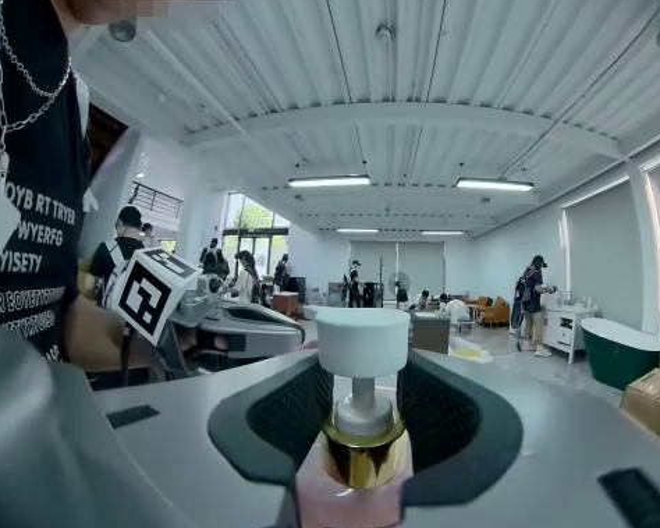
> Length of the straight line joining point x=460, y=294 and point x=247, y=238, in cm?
625.6 cm
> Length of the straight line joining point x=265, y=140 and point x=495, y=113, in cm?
265.9 cm
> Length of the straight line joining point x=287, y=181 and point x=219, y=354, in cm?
390.7 cm
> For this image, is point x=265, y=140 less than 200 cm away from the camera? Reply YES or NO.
NO
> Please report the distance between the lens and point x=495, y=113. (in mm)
1315 mm
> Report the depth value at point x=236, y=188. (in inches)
132.3 in
